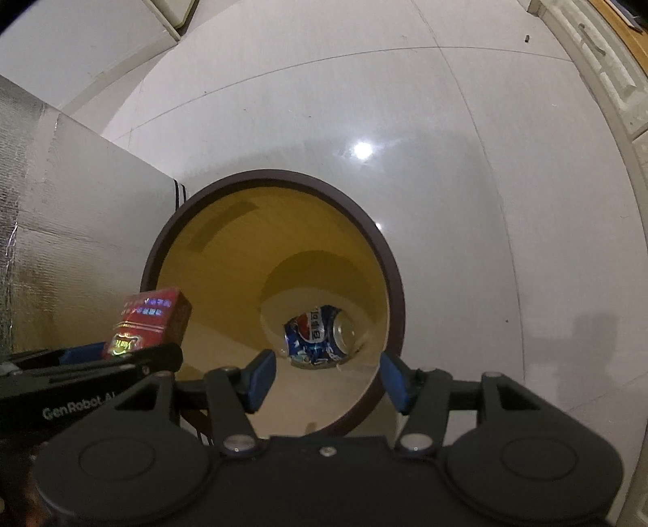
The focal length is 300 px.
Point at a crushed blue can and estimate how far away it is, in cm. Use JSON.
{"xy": [320, 337], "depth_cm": 44.1}
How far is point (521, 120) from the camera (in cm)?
45.7
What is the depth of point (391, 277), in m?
0.224
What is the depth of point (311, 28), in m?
0.543
